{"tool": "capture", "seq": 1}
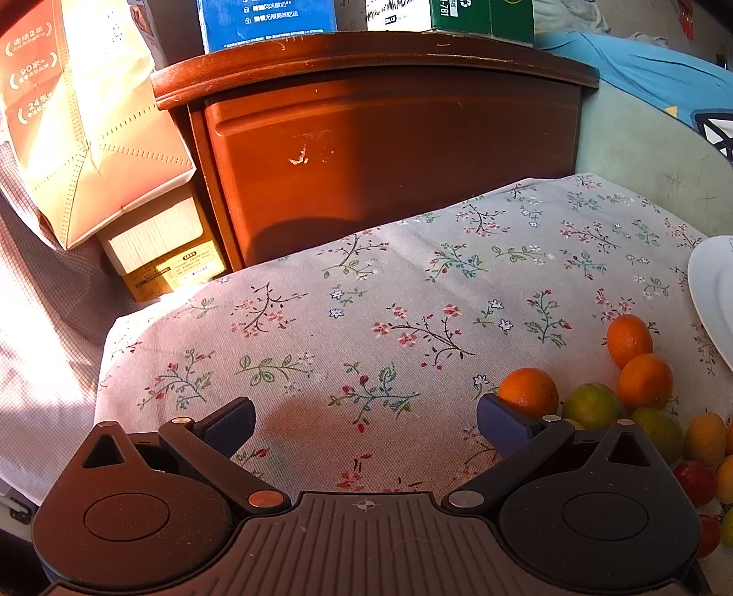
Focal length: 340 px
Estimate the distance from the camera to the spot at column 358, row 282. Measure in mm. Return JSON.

{"estimate_mm": 237}

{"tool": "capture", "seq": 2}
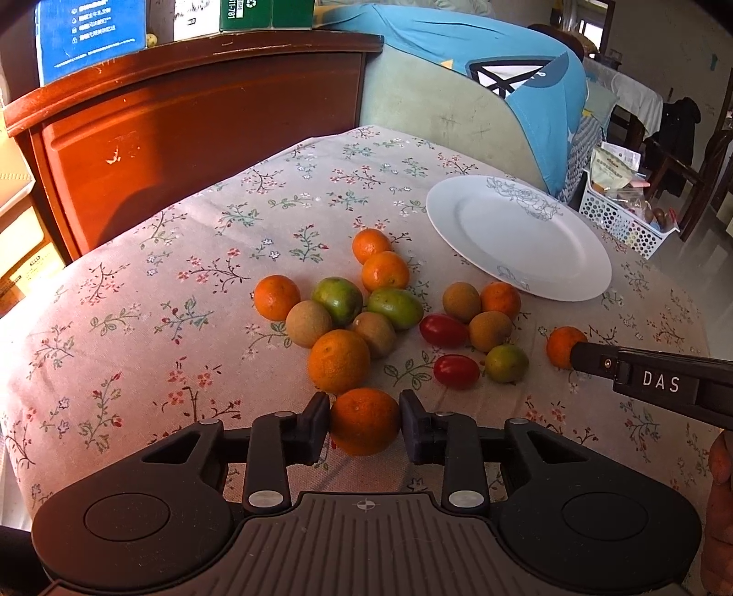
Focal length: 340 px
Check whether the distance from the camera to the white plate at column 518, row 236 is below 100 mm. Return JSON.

{"estimate": false}

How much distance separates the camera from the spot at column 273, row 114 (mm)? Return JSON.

{"estimate_mm": 355}

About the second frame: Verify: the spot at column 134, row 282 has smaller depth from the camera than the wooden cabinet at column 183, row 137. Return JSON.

{"estimate": true}

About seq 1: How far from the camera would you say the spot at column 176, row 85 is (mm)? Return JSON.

{"estimate_mm": 160}

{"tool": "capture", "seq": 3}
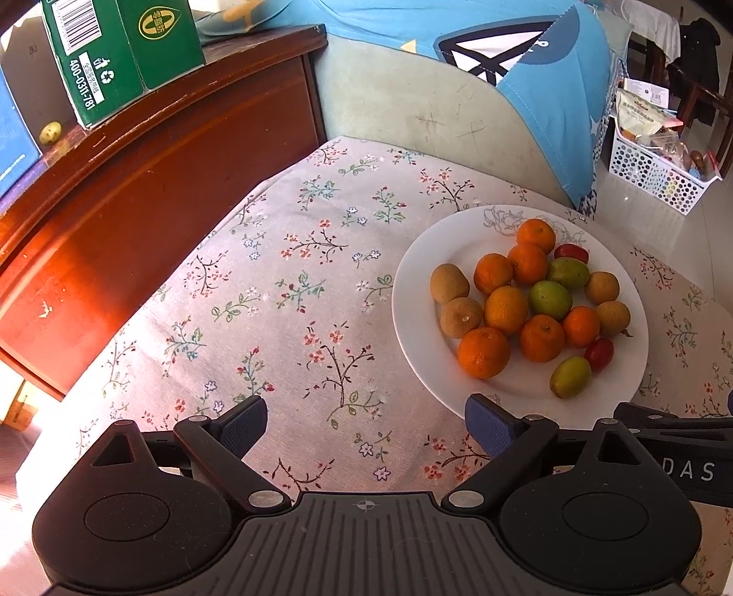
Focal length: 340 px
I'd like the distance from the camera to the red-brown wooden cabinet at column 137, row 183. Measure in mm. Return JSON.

{"estimate_mm": 235}

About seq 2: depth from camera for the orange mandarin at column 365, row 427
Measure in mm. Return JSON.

{"estimate_mm": 129}

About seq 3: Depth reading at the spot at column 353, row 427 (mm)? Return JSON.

{"estimate_mm": 210}

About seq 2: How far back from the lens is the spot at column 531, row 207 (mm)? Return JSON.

{"estimate_mm": 354}

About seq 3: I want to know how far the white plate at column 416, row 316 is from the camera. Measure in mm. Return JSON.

{"estimate_mm": 234}

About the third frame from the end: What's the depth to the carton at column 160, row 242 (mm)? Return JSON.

{"estimate_mm": 331}

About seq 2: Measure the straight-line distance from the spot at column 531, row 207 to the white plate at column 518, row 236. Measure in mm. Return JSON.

{"estimate_mm": 75}

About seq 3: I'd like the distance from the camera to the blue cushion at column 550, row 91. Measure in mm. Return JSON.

{"estimate_mm": 213}

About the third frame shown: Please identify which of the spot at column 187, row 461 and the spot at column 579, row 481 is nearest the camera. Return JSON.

{"estimate": "spot at column 579, row 481"}

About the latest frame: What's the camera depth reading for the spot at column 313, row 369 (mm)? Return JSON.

{"estimate_mm": 236}

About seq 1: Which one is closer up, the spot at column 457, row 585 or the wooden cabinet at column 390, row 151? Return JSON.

{"estimate": "spot at column 457, row 585"}

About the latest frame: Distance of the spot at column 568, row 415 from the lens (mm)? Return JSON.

{"estimate_mm": 182}

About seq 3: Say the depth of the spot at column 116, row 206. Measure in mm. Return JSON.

{"estimate_mm": 228}

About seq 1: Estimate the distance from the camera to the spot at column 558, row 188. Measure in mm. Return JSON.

{"estimate_mm": 334}

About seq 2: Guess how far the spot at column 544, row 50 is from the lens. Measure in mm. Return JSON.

{"estimate_mm": 281}

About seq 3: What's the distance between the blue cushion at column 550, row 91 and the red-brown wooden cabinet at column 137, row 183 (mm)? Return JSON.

{"estimate_mm": 366}

